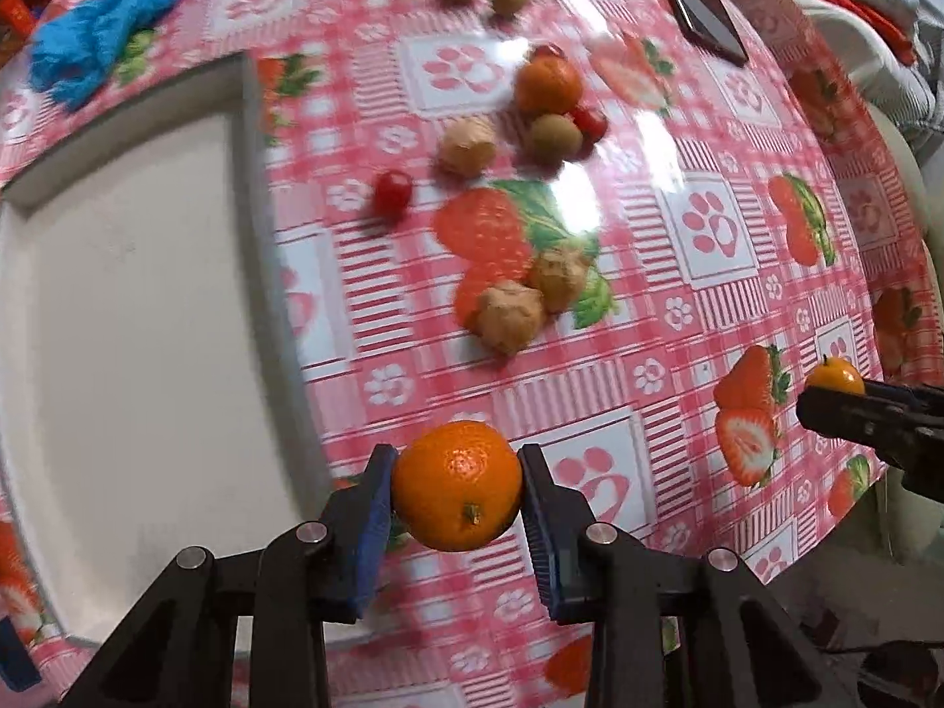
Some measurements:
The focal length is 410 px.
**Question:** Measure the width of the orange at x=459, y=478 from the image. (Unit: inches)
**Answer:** 1.4

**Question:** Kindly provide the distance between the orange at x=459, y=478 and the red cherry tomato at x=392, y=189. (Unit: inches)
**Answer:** 4.8

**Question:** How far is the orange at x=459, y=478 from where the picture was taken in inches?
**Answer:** 3.9

